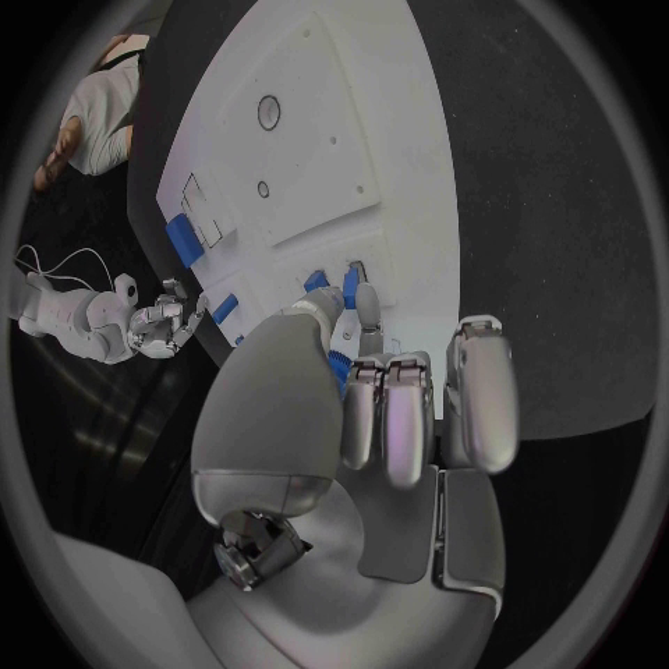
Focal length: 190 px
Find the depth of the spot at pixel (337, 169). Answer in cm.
10.4 cm.

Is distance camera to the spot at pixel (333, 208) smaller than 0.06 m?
Nope.

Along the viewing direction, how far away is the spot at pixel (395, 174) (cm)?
9.9 cm.

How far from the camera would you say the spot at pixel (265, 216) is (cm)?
14.6 cm.

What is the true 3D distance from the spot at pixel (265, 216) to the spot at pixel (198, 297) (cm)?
30.1 cm.

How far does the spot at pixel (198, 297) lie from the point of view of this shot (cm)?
33.5 cm.

